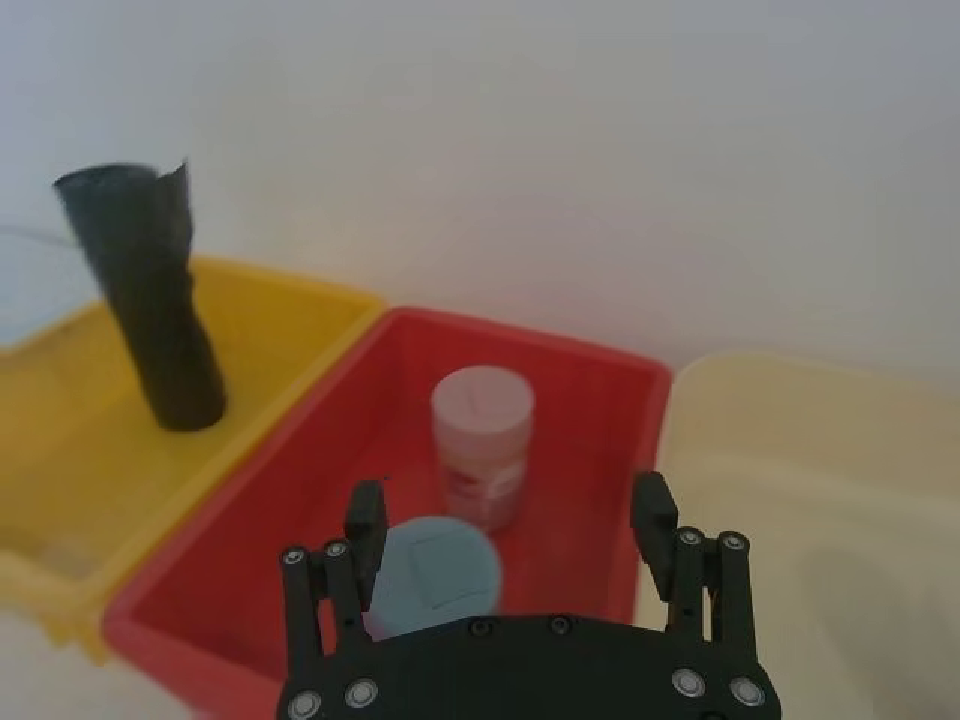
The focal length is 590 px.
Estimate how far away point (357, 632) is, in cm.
12.5
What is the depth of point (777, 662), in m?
0.28
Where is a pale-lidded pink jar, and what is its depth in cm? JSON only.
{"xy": [482, 404], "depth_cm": 30.5}
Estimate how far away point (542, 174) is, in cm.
37.6
